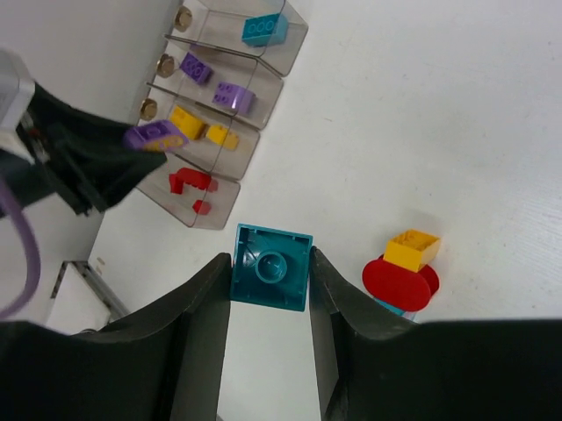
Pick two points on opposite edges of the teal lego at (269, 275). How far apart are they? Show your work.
Physical size ≈ 3.1 cm
Opposite edges: (266, 305), (276, 230)
Apparent size = sqrt((276 - 266)^2 + (305 - 230)^2) = 76 px
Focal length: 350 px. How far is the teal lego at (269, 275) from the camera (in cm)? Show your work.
Distance from the camera = focal length * physical size / apparent size = 350 * 3.1 / 76 = 14.3 cm
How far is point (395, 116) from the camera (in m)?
0.384
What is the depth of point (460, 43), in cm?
35.4
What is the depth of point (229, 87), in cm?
47.5
